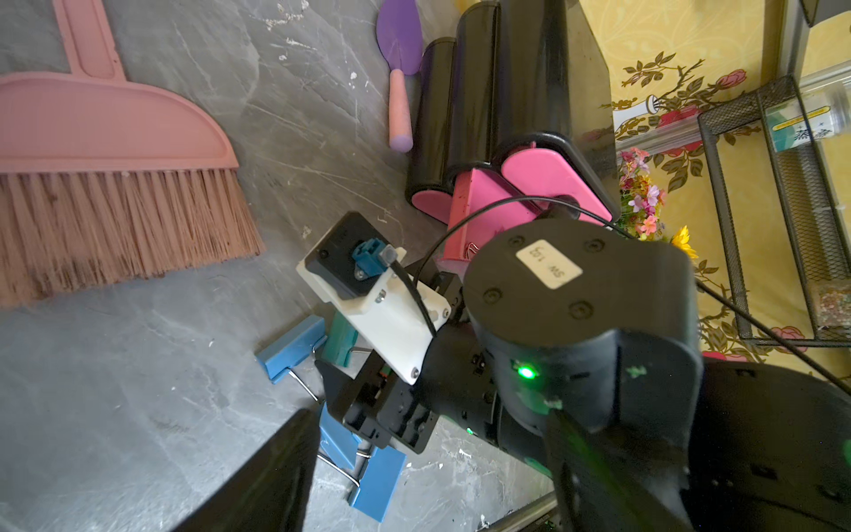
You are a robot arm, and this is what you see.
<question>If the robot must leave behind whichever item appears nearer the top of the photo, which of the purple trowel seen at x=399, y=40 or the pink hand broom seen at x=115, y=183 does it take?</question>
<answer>the pink hand broom</answer>
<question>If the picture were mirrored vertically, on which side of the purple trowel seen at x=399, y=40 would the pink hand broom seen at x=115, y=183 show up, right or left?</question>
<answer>left</answer>
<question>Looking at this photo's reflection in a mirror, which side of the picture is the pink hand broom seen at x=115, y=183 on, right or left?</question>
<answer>right</answer>
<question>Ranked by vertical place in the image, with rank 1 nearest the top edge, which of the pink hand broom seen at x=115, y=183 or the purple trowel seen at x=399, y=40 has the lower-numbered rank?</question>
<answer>the purple trowel</answer>
